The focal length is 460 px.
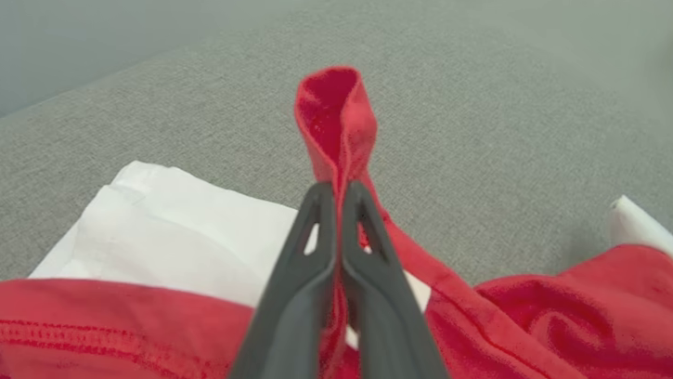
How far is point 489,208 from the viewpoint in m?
0.287

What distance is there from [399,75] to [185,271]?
0.239 m

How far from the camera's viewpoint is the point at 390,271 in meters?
0.081

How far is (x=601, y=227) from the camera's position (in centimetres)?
30.5

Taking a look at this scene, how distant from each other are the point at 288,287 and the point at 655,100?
4.889 feet

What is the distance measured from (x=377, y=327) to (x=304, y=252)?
0.071 feet

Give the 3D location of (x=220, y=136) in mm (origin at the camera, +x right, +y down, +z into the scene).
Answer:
(-72, -33, 277)

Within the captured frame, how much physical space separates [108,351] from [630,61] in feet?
5.314

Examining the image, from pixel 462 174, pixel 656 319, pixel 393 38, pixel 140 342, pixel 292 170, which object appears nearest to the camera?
pixel 140 342

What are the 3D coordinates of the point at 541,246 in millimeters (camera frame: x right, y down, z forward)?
(123, 34, 278)

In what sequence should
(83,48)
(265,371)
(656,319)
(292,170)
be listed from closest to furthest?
(265,371), (656,319), (292,170), (83,48)

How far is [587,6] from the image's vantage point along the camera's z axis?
1.583 m

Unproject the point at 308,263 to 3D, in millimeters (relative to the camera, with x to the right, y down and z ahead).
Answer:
(-5, 13, 81)

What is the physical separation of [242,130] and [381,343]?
9.17 inches

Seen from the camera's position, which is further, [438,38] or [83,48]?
[83,48]

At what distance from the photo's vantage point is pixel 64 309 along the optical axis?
0.155m

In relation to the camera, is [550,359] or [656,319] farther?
[656,319]

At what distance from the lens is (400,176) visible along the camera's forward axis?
0.936ft

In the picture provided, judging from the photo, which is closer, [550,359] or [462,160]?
[550,359]

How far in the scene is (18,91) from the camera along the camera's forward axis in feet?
1.779

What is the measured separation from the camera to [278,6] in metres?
0.818

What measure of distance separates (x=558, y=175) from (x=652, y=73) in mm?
1331

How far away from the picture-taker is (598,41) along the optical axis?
4.656ft
